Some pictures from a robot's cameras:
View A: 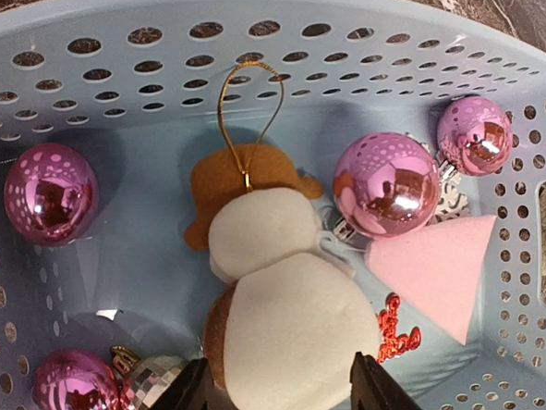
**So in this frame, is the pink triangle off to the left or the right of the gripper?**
right

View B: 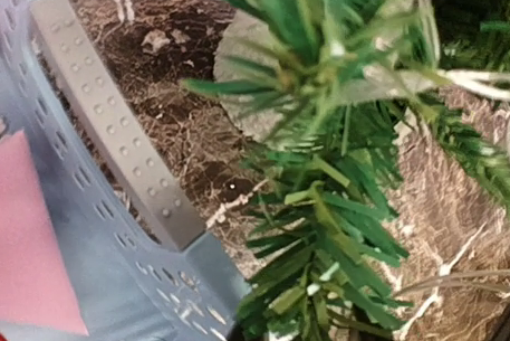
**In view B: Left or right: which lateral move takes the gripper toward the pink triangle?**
left

